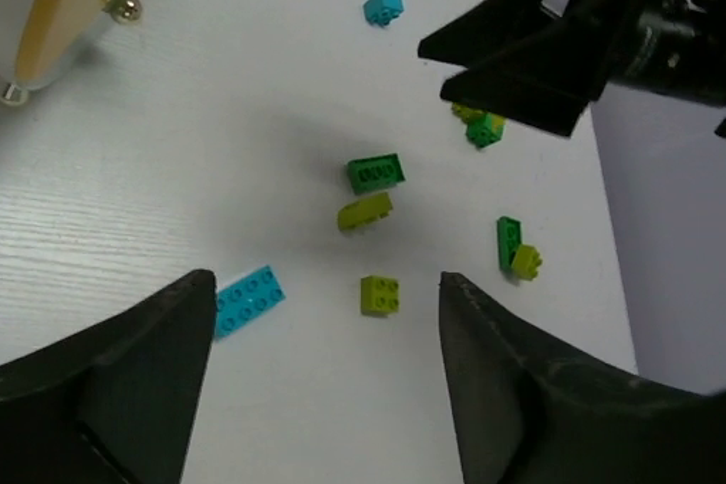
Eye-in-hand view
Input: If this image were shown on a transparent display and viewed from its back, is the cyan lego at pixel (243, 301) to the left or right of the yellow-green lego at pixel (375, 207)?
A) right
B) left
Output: A) right
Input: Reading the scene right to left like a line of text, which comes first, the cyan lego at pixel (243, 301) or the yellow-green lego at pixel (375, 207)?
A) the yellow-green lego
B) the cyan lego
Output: A) the yellow-green lego
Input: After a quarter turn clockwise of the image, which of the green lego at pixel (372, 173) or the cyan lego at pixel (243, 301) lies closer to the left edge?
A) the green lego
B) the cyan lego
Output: B) the cyan lego
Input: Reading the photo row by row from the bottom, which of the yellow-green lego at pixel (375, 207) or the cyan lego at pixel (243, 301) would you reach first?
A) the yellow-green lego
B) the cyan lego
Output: B) the cyan lego
